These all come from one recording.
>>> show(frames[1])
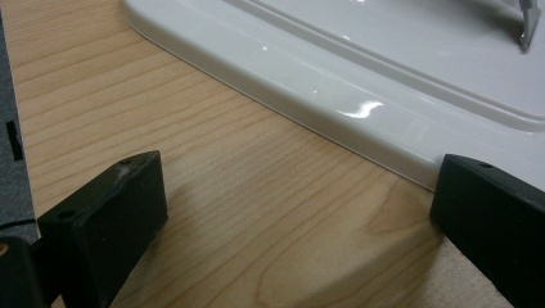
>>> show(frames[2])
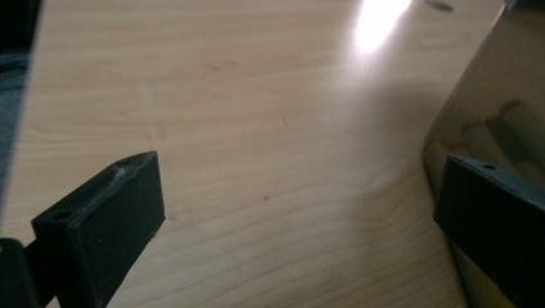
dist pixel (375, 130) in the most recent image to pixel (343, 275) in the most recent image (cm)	12.6
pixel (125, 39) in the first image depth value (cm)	13.6
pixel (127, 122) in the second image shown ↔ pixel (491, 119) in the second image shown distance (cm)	23.6
